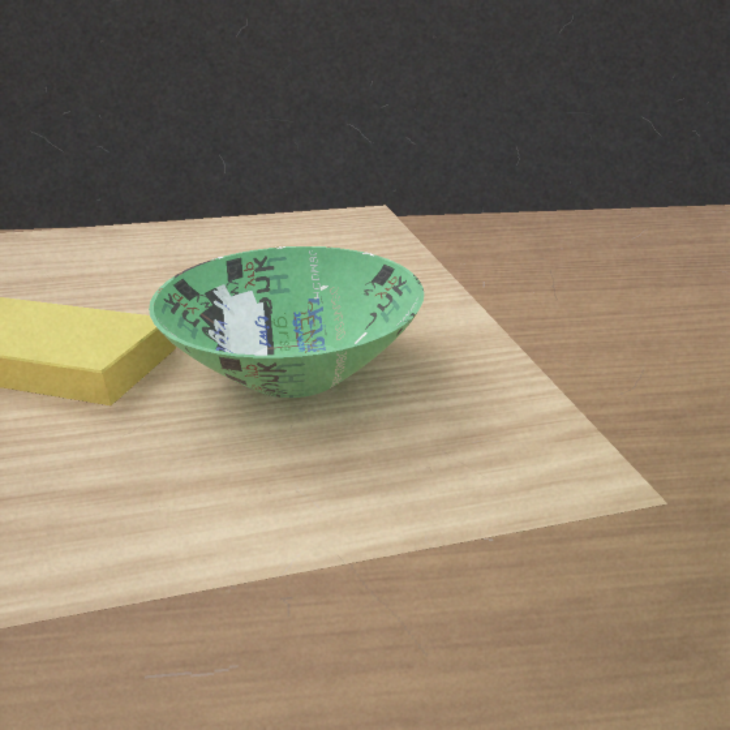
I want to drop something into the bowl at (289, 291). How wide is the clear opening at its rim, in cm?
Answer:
10.7
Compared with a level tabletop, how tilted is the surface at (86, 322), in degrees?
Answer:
0
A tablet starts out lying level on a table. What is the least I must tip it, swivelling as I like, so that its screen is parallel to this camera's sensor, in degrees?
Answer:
59
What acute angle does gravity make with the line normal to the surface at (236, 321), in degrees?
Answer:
46
